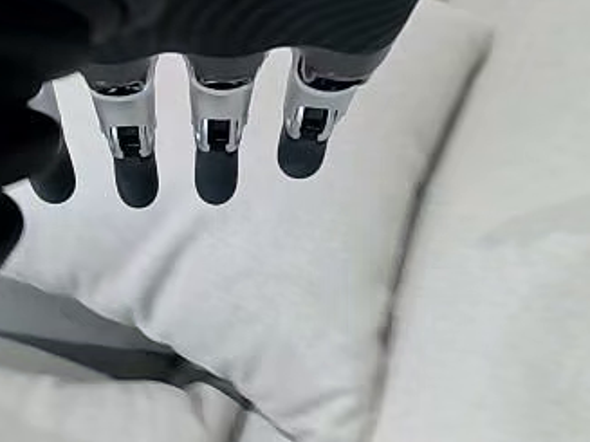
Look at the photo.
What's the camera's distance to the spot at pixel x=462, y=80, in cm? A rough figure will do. 44
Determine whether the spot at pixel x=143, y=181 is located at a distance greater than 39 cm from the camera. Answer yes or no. No
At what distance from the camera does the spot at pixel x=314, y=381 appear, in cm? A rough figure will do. 38
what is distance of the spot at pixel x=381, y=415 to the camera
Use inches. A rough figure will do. 16
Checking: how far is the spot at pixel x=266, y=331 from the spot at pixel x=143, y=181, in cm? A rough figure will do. 23
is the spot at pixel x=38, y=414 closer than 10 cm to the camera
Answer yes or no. No
